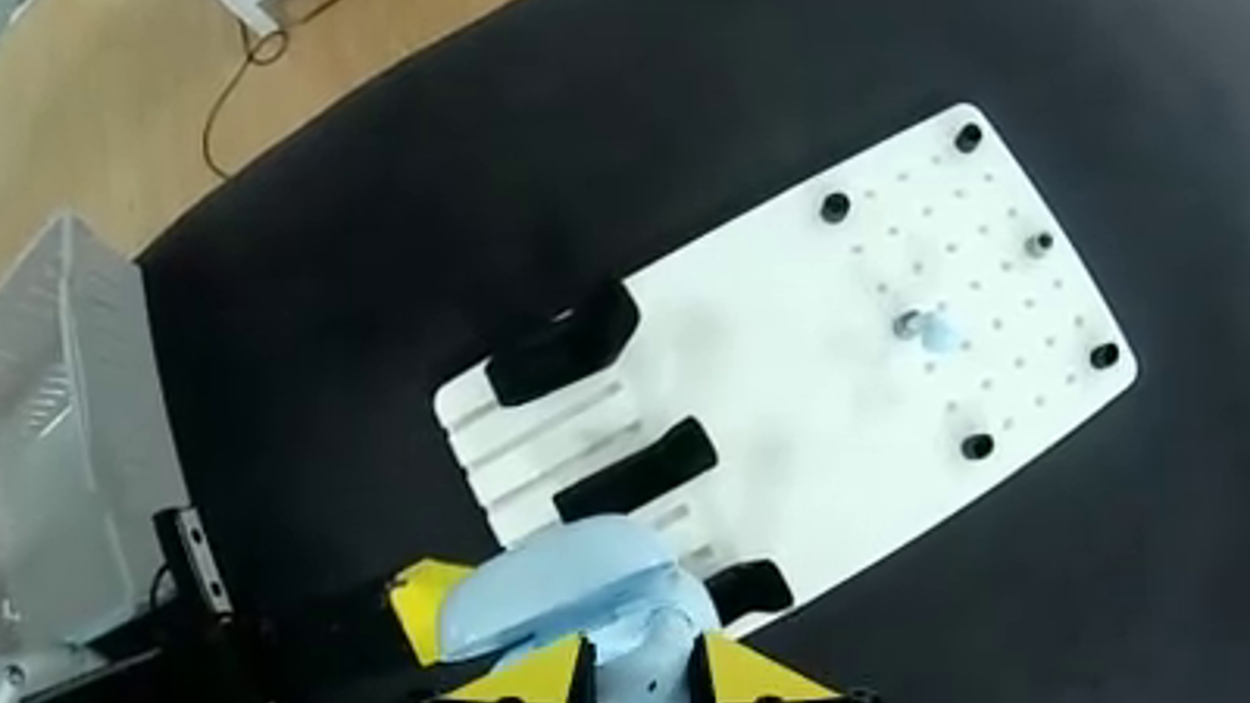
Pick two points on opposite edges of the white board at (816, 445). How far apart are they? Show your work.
Physical size ≈ 15.7 cm
Endpoints: (699, 241), (881, 558)
Size in the image = sqrt((881 - 699)^2 + (558 - 241)^2) = 366 px
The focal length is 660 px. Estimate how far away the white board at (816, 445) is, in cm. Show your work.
Depth = focal length * physical size / size in the image = 660 * 15.7 / 366 = 28.3 cm
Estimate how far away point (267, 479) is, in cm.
30.3
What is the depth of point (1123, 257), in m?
0.266
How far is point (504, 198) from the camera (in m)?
0.305
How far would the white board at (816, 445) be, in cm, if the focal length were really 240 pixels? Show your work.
Depth = focal length * physical size / size in the image = 240 * 15.7 / 366 = 10.3 cm
